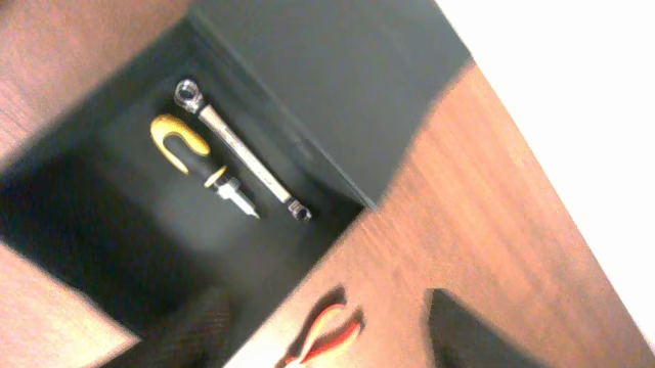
Question: Estimate the sideways and vertical offset of the orange-handled pliers at pixel (335, 342) from the gripper's line of sight.
Answer: 1.0 cm to the right and 22.6 cm down

Question: What's the lateral misalignment of the lid at pixel (355, 60) relative to the jaws?
Answer: 2.8 cm to the right

Question: What's the approach-axis offset to the lid at pixel (355, 60) from the fingertips?
Answer: around 26.3 cm

Question: Work out whether, in its camera frame, the gripper shifts up or down to point straight at the lid at pixel (355, 60).
Answer: up

Question: Would a 26 cm advance of the TCP along its approach vector fall short of the orange-handled pliers at pixel (335, 342)?
Answer: no

